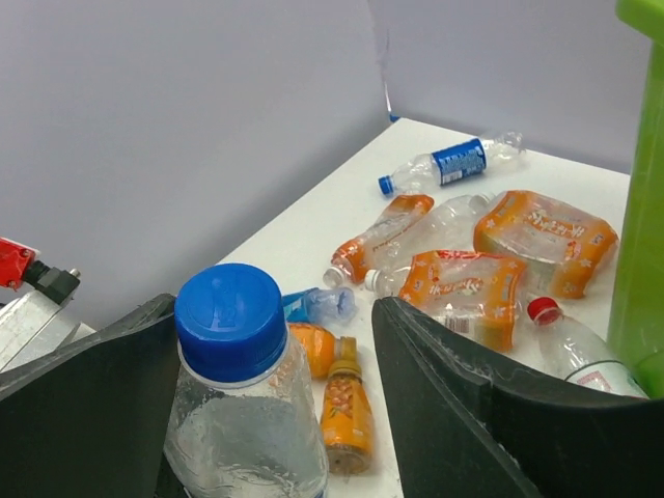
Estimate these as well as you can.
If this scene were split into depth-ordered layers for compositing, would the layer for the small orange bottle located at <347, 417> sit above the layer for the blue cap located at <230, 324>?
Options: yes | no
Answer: no
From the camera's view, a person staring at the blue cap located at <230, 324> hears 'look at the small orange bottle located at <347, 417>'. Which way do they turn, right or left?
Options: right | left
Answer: right
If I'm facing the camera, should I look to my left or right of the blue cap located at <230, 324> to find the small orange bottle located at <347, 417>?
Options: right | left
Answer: left
